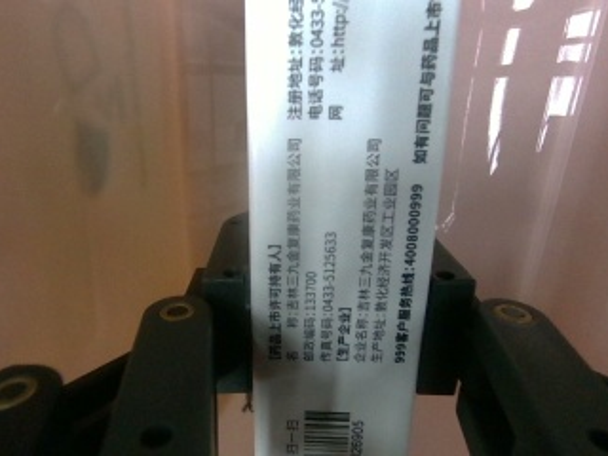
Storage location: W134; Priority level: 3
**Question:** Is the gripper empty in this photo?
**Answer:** No, it is not.

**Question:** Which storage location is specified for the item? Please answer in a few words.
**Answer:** Location W134

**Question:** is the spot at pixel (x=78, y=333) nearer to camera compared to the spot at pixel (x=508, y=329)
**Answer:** no

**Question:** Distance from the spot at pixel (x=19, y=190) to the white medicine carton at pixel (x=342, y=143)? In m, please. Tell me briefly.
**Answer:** Around 0.161m.

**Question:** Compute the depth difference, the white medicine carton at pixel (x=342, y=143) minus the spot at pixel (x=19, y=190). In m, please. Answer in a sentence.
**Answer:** I'd say -0.101m.

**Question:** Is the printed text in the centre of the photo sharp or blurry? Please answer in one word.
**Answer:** Sharp

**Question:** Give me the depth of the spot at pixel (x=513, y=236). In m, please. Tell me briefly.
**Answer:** Depth: 0.173m.

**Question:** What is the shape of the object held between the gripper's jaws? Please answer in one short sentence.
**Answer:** It is long and rectangular.

